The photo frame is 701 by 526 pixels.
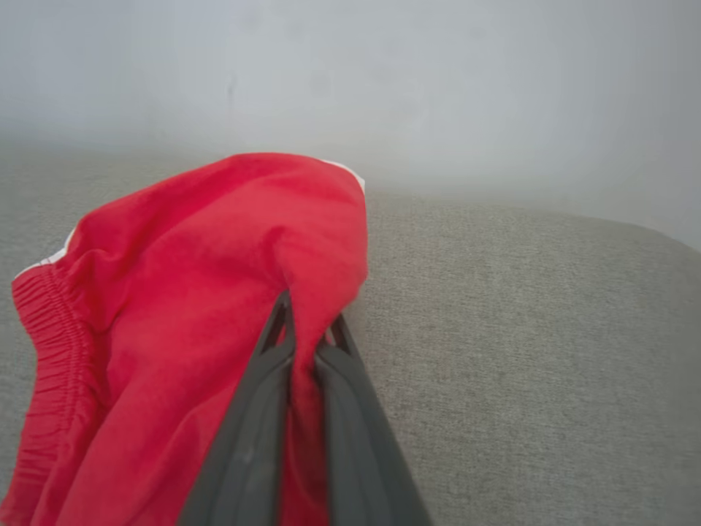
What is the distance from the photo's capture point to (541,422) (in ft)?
0.502

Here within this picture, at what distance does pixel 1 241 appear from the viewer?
14.3cm

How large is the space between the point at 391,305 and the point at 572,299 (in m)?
0.102

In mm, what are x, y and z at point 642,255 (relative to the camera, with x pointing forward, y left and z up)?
(240, -186, 5)

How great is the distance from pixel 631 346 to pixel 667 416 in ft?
0.111

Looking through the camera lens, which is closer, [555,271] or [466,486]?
[466,486]

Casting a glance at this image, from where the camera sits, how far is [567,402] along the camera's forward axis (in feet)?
0.529

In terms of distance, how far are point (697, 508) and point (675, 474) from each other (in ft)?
0.049

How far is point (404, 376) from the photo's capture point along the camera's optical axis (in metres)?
0.149

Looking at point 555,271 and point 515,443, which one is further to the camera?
point 555,271

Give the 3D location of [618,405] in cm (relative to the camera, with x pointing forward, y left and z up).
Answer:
(16.8, -12.0, -6.4)

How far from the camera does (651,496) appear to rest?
0.149 metres

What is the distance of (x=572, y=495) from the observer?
0.141 metres

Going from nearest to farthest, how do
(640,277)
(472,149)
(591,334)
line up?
(591,334), (640,277), (472,149)

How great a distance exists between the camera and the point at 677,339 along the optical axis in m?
0.203

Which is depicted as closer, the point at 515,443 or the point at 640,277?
the point at 515,443

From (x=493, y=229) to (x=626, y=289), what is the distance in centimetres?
8.2

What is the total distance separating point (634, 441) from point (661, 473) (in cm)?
1.6

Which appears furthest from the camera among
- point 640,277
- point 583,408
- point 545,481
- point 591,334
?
point 640,277

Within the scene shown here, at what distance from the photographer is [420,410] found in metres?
0.143

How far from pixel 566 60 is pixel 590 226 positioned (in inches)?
7.89

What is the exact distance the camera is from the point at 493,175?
0.407m

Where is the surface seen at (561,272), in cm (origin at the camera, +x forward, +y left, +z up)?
(20.7, -11.6, -0.5)
